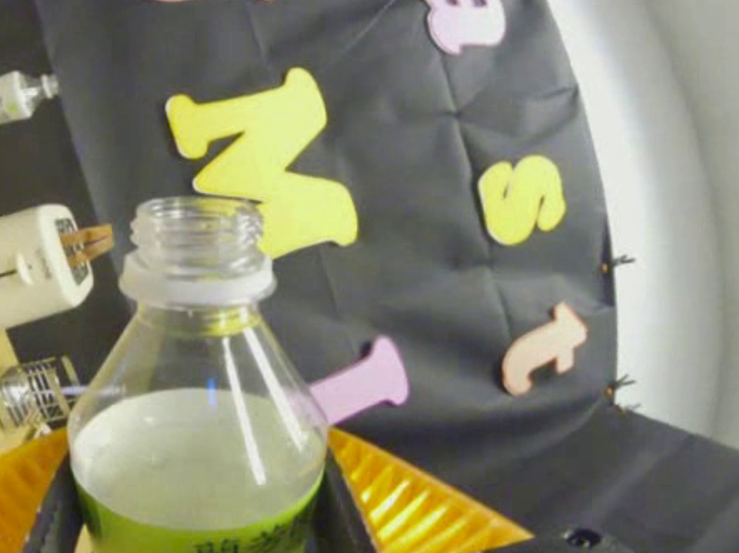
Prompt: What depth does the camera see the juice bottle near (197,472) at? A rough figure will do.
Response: 10 centimeters

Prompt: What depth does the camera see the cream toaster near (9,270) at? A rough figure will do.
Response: 44 centimeters

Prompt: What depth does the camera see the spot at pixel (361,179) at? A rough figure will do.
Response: 95 centimeters

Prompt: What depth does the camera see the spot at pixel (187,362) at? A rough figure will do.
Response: 10 centimeters

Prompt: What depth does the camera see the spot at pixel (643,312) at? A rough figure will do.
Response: 150 centimeters

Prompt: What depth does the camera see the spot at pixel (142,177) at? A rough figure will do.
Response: 75 centimeters

